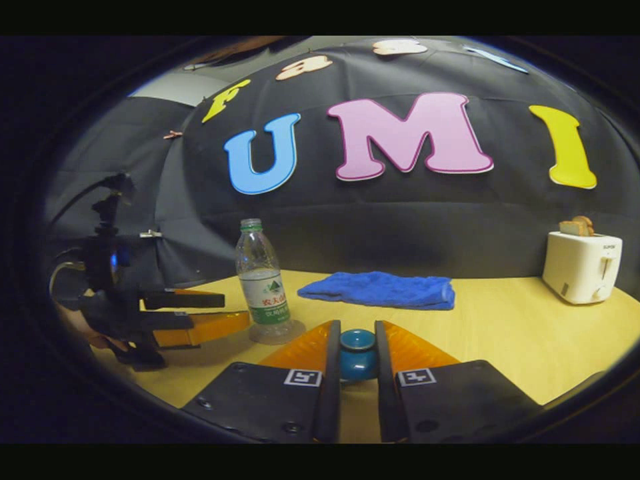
[INFO] the point at (459, 125) camera range (millimeters): 305
[INFO] the point at (477, 278) camera range (millimeters): 393
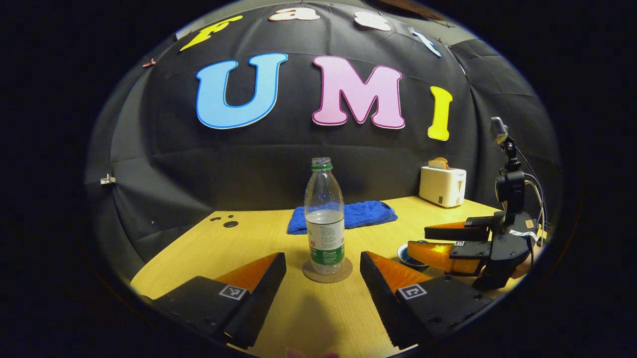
[INFO] the point at (193, 211) camera range (millimeters): 487
[INFO] the point at (411, 145) camera range (millimeters): 543
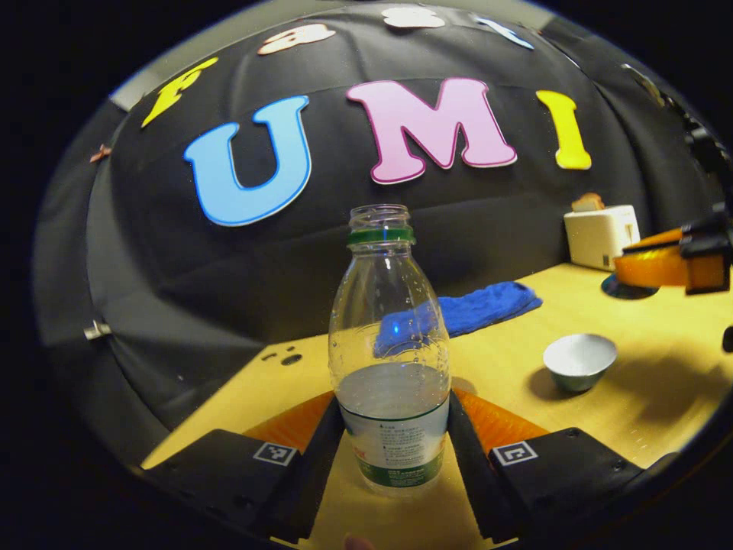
[INFO] the point at (285, 251) camera range (millimeters): 498
[INFO] the point at (542, 247) camera range (millimeters): 512
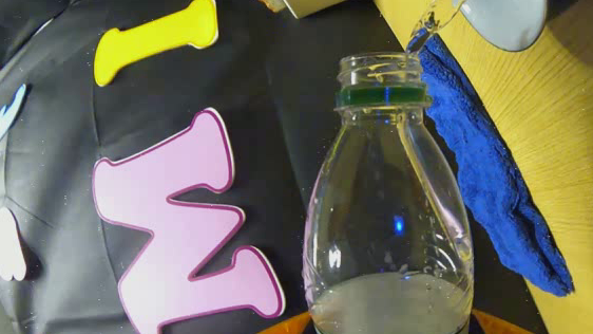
[INFO] the point at (187, 245) camera range (millimeters): 466
[INFO] the point at (385, 199) camera range (millimeters): 90
